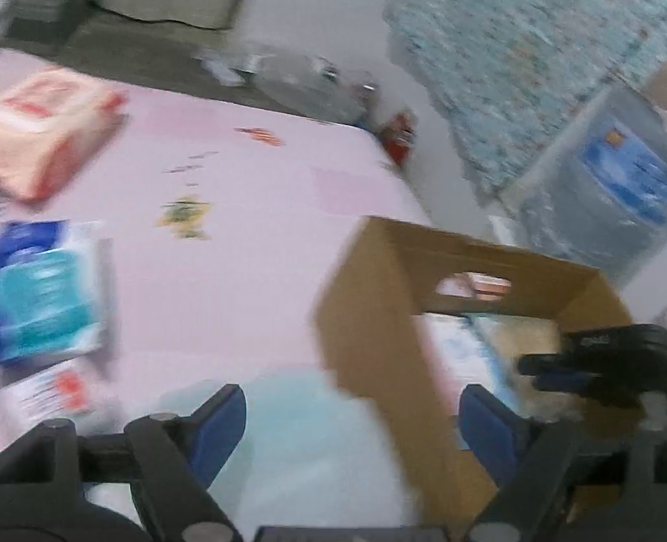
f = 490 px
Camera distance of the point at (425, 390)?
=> 25.4 cm
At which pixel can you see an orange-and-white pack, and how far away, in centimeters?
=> (42, 129), 35.9 cm
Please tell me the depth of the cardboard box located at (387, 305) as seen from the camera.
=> 30.1 cm
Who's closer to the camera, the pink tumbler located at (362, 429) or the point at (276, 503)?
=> pink tumbler not visible
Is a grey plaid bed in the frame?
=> no
